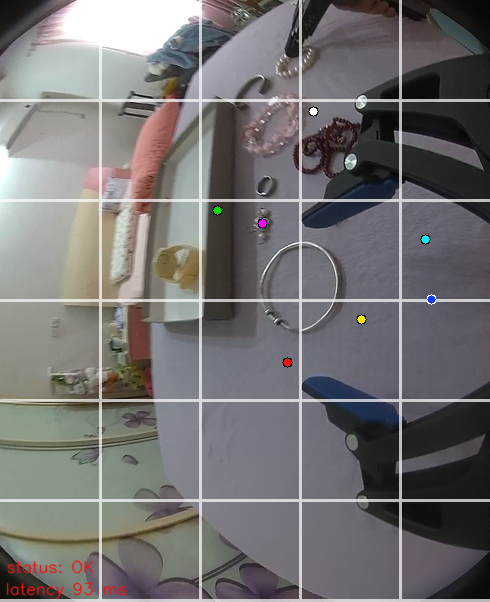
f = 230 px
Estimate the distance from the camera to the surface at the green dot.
231 millimeters
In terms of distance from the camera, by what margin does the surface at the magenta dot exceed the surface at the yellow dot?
70 millimeters
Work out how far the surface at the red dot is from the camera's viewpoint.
183 millimeters
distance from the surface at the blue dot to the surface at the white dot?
202 millimeters
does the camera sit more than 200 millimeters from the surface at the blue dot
no
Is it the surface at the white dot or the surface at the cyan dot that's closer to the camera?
the surface at the cyan dot
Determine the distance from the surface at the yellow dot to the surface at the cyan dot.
68 millimeters
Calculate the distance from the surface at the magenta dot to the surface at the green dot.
56 millimeters
